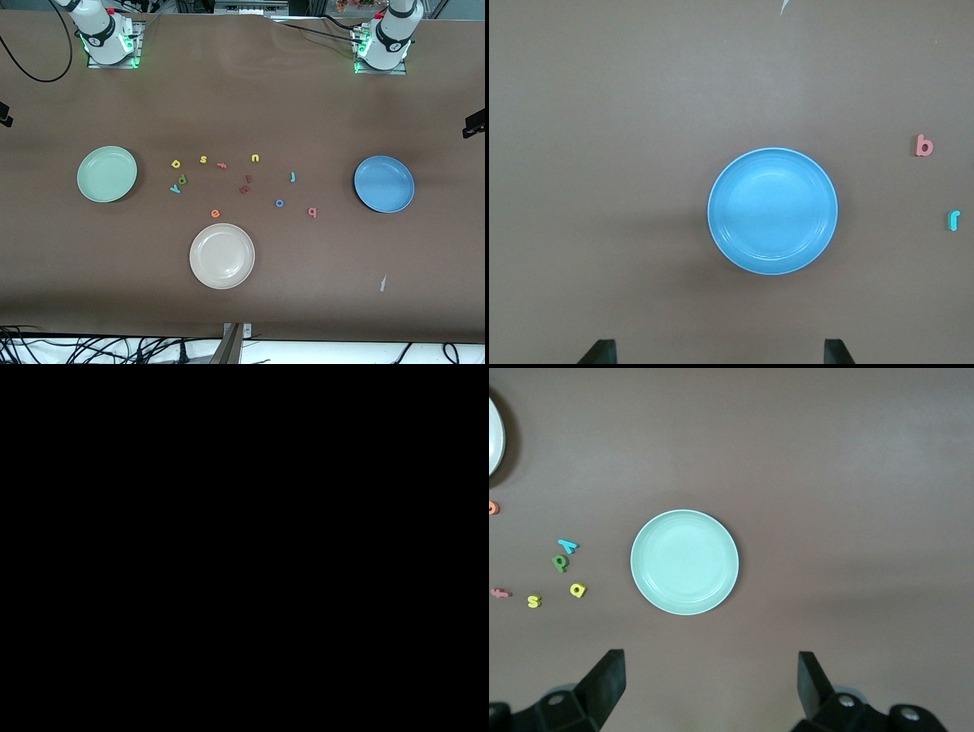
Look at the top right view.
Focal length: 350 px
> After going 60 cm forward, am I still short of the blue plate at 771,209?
no
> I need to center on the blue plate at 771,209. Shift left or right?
right
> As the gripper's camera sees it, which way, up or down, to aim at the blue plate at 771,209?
up
